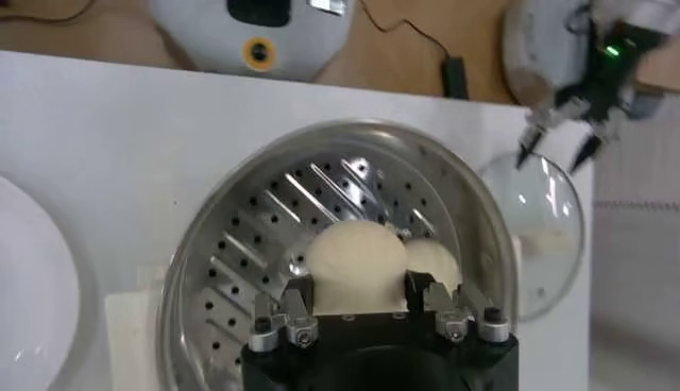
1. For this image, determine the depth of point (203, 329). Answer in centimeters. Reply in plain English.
The depth of point (203, 329) is 29.5cm.
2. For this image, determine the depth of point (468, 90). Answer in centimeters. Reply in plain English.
The depth of point (468, 90) is 143.7cm.
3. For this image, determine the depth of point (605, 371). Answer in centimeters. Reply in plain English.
The depth of point (605, 371) is 86.1cm.
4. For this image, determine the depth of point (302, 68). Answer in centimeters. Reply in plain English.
The depth of point (302, 68) is 99.1cm.
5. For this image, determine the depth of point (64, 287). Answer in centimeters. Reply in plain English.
The depth of point (64, 287) is 37.2cm.
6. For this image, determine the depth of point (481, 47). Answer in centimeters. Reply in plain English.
The depth of point (481, 47) is 147.2cm.
